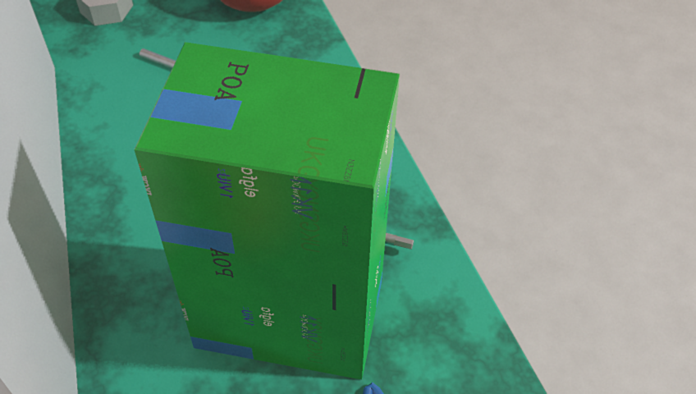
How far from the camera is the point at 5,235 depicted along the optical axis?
32.9 cm

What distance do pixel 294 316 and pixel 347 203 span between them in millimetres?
96

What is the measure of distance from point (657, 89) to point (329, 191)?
1.72 meters

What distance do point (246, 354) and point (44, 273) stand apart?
0.11 metres

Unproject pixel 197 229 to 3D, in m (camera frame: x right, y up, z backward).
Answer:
(-0.061, -0.013, -0.330)

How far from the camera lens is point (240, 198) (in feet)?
1.00

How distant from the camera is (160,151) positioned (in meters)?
0.29

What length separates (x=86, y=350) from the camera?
42.0 cm

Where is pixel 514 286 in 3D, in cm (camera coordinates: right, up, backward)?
(31.1, -16.8, -152.4)

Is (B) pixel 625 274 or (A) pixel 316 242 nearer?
(A) pixel 316 242

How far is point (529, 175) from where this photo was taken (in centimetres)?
168.8

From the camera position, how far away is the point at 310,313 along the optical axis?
36.7 cm

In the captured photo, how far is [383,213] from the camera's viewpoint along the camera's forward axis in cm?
36.5

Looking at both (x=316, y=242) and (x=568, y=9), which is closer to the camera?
(x=316, y=242)

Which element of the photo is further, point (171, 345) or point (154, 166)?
point (171, 345)

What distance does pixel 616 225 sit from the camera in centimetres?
161.3

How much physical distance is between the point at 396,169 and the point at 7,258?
24.1 cm
